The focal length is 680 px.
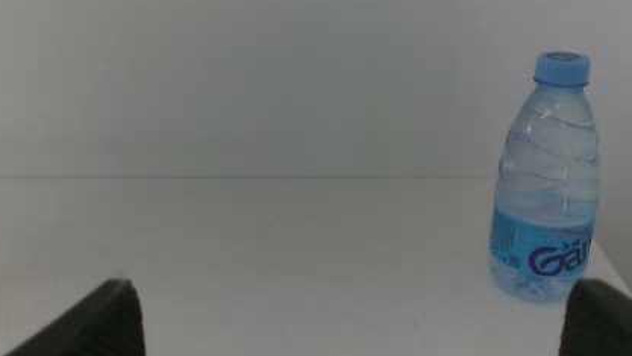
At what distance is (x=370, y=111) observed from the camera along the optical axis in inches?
24.95

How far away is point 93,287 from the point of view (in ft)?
1.58

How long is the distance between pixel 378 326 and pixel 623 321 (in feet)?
1.16

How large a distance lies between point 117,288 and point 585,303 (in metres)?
0.07

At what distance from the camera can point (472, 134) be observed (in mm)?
641

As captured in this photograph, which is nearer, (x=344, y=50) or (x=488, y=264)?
(x=488, y=264)

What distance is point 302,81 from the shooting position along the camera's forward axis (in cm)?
62.2

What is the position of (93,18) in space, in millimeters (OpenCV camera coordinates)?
(-197, -141, 602)

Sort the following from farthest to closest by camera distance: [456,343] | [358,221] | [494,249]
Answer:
[358,221] → [494,249] → [456,343]

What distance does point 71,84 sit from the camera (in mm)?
629

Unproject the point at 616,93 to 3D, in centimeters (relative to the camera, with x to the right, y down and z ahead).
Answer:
(27.2, -7.7, 62.0)

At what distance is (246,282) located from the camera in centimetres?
48.8

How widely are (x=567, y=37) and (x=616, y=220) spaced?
196mm

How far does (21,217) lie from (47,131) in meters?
0.10

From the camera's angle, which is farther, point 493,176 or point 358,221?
point 493,176

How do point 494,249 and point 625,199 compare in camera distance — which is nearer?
point 494,249

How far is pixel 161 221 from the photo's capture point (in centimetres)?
57.6

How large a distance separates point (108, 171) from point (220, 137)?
11.7cm

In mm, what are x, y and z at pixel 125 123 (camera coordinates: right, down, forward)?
(-179, -51, 644)

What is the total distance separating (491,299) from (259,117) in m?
0.28

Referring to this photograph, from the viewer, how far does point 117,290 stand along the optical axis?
0.11 metres

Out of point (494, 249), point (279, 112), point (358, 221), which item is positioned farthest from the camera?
point (279, 112)

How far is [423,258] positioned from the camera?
522mm
